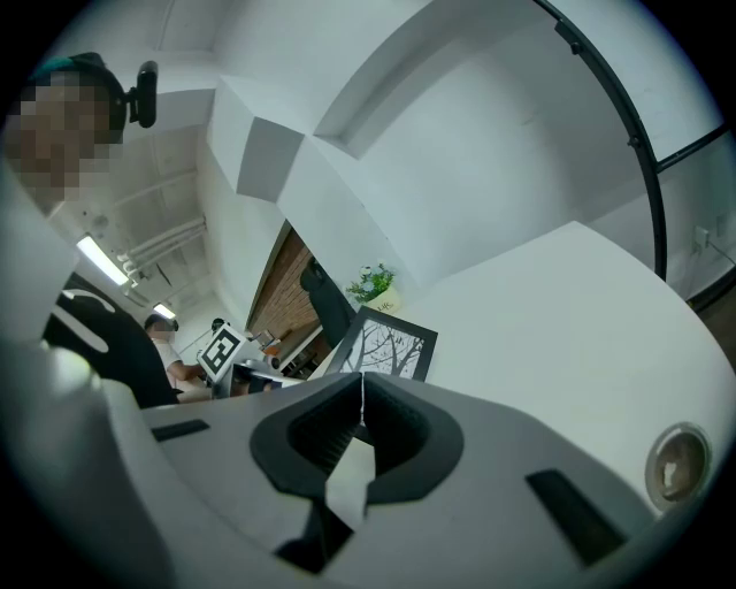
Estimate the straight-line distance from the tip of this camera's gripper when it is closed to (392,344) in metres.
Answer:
0.110

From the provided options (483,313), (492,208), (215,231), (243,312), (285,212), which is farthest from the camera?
(243,312)

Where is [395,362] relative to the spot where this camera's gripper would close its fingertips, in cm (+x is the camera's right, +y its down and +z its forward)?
(4.0, 3.4, 9.0)

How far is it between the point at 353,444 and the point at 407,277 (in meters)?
0.517

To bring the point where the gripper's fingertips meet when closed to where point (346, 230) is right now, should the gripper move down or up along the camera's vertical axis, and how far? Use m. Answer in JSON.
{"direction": "up", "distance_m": 0.284}

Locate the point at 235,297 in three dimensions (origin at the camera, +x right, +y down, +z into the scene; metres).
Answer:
(-2.466, 0.140, 2.798)

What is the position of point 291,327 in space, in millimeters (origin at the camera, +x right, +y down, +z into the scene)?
(-1040, 515, 2256)

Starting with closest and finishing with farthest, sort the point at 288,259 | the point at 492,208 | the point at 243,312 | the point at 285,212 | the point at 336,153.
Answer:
the point at 492,208 < the point at 336,153 < the point at 285,212 < the point at 288,259 < the point at 243,312

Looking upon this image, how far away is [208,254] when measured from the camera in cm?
262.2

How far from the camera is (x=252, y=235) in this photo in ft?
4.153

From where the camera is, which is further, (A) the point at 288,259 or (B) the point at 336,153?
(A) the point at 288,259

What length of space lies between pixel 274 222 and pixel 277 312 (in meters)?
1.556

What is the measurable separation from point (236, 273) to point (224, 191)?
1.171 meters

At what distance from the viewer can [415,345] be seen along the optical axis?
0.671ft

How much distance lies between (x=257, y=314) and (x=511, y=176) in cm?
370.1

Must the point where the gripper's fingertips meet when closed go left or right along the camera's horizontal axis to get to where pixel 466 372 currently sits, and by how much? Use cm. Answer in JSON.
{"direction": "right", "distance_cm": 14.9}

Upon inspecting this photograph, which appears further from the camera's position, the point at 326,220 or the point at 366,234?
the point at 326,220

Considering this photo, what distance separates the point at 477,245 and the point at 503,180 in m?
0.251

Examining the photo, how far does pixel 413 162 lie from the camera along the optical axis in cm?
55.1

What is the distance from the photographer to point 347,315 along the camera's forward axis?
3.064 feet

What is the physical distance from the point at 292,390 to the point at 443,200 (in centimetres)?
70.2

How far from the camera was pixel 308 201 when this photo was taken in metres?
0.678

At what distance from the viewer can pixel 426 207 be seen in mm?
621

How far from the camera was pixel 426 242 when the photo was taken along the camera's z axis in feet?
2.284

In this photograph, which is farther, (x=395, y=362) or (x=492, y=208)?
(x=492, y=208)

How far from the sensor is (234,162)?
0.569 m

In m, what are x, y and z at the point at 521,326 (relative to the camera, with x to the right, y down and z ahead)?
(0.231, 0.054, 0.207)
